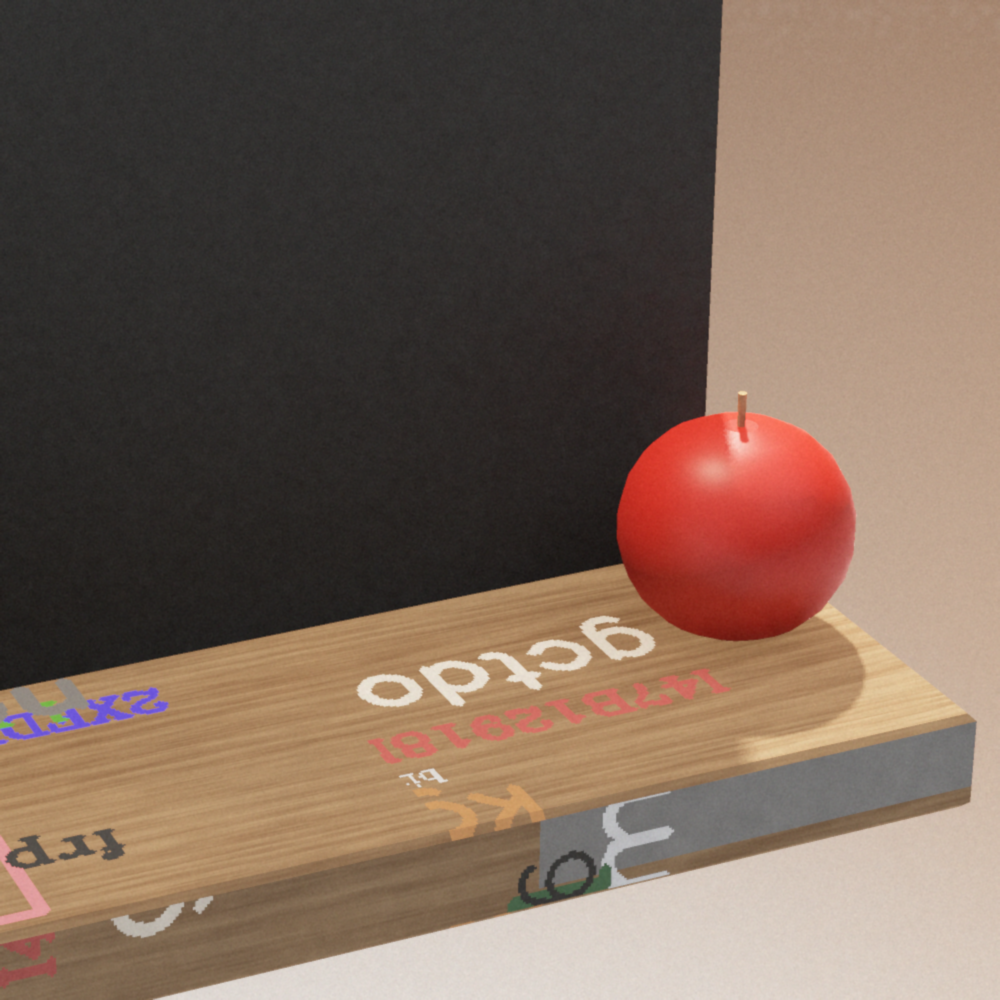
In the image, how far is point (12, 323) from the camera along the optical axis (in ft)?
3.02

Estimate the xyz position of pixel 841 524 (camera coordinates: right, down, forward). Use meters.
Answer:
(0.097, 0.007, 0.974)

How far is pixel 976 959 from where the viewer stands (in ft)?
6.48

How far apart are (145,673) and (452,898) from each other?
0.13m

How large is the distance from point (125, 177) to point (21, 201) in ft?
0.10

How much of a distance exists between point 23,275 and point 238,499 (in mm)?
99

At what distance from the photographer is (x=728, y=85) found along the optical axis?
3.49 metres

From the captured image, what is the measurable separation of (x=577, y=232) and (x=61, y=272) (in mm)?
158

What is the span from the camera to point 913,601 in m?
2.40

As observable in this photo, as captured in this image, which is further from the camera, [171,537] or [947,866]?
[947,866]

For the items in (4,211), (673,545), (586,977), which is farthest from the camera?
(586,977)

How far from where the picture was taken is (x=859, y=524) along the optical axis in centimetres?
251.9

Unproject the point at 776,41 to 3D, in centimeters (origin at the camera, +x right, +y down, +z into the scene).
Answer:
(29.4, -48.8, 363.0)

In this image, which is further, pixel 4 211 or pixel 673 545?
pixel 673 545

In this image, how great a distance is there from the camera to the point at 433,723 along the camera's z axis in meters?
0.95

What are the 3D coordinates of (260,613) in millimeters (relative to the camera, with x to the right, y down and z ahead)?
(-70, 33, 992)

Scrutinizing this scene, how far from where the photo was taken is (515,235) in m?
0.98

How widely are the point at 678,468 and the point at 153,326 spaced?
15.4cm

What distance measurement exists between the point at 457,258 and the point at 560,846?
0.579 feet

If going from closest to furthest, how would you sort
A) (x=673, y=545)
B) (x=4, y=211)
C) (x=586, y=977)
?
(x=4, y=211) → (x=673, y=545) → (x=586, y=977)

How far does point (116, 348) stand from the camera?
93.8 cm

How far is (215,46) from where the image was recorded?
916 millimetres

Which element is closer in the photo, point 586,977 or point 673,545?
point 673,545
